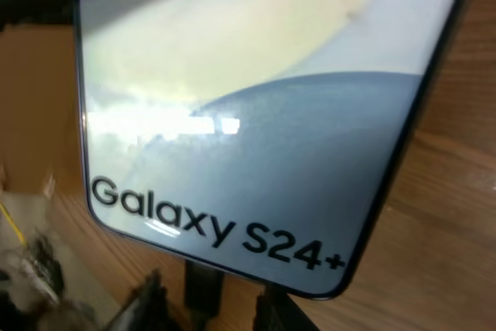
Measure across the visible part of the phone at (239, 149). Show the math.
Real size ≈ 7.6 cm
Edge pixels: (82, 149), (402, 149)
Size in pixels = 402 - 82 = 320 px
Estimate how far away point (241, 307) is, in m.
0.430
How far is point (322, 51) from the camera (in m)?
0.061
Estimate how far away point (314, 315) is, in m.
0.371
